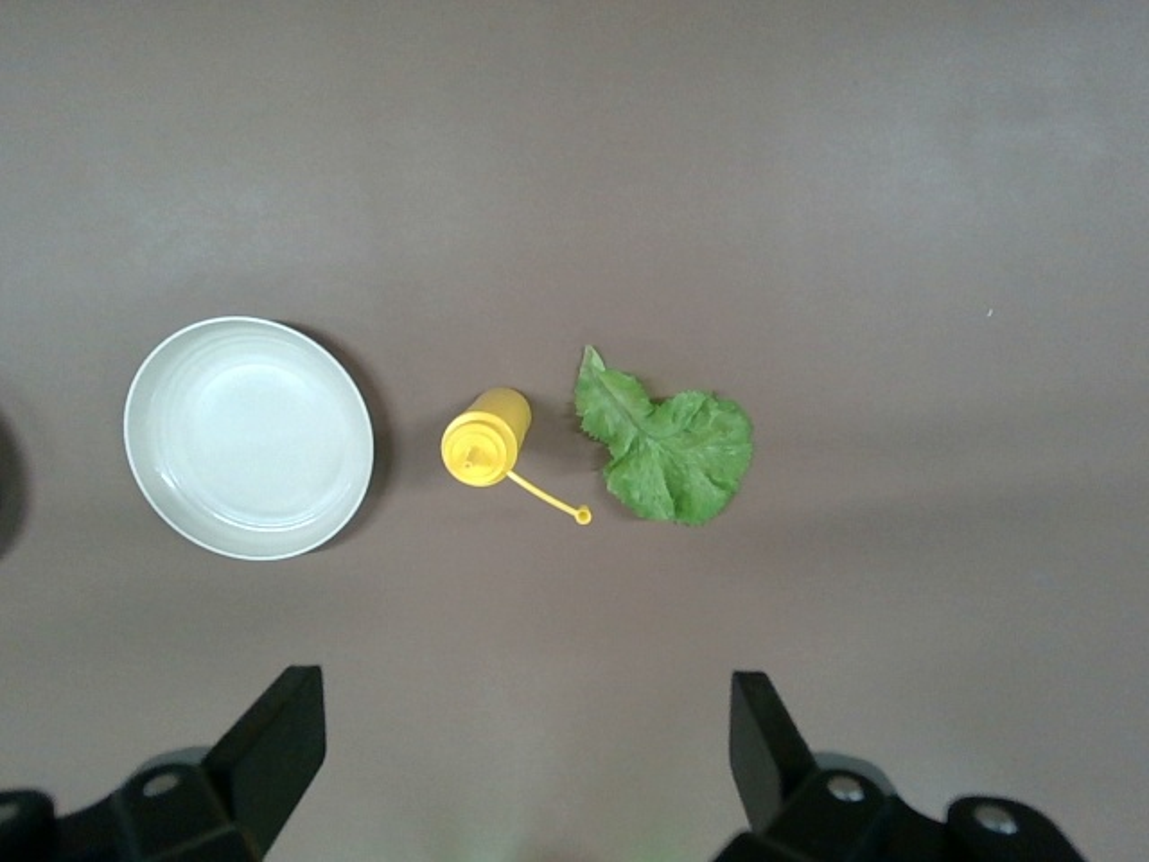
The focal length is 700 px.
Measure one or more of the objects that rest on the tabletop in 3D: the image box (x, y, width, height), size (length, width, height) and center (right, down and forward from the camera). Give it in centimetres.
- yellow squeeze bottle: [442, 388, 150, 138], [9.9, 4.6, 15.0], [-3.6, 1.4, 49.7] cm
- green lettuce leaf: [574, 347, 178, 177], [15.3, 10.7, 2.6], [6.4, 1.2, 55.9] cm
- white plate: [124, 318, 249, 242], [19.2, 19.1, 2.1], [-26.0, 0.8, 56.4] cm

